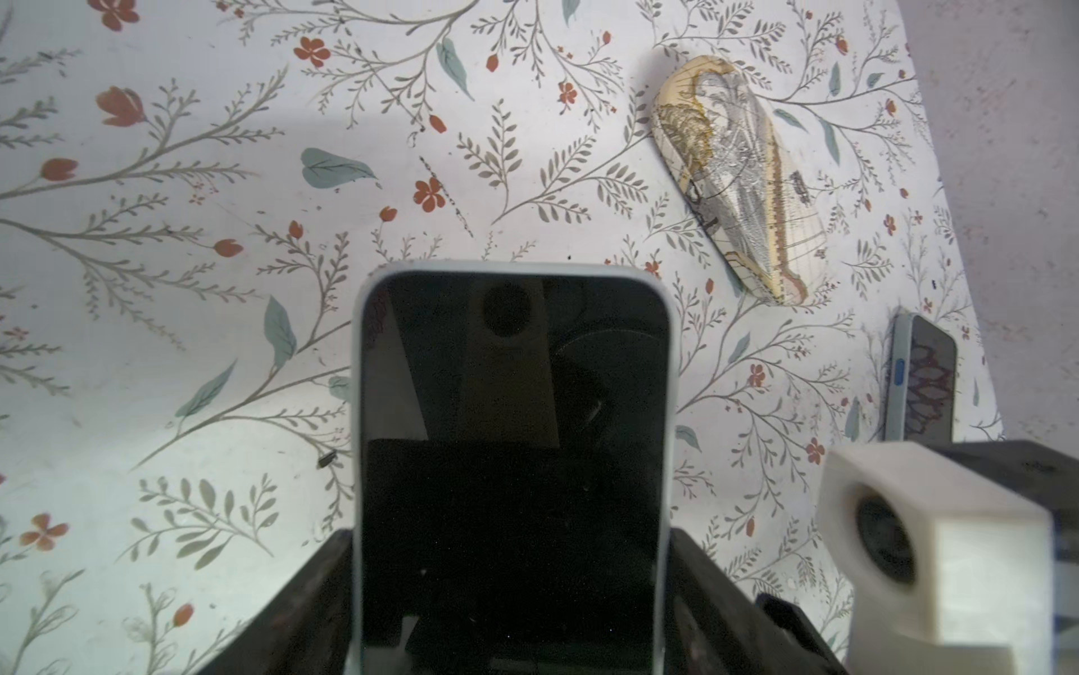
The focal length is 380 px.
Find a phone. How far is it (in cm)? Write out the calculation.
Position in the image: (515, 376)
Edges: (358, 467), (671, 473)
Apparent size = sqrt((671 - 358)^2 + (473 - 467)^2) = 313 px
Real size: about 6.7 cm
Distance = focal length * real size / apparent size = 380 * 6.7 / 313 = 8.1 cm
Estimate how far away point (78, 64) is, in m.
0.145
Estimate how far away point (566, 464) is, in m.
0.081
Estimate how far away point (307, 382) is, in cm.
16.3
